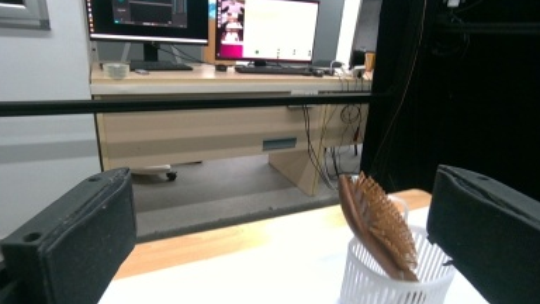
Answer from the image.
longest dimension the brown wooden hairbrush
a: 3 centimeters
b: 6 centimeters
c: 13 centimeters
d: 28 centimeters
c
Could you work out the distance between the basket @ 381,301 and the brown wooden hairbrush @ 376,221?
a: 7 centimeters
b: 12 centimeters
b
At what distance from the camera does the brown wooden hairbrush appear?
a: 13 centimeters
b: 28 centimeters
b
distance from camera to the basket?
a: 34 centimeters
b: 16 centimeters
a
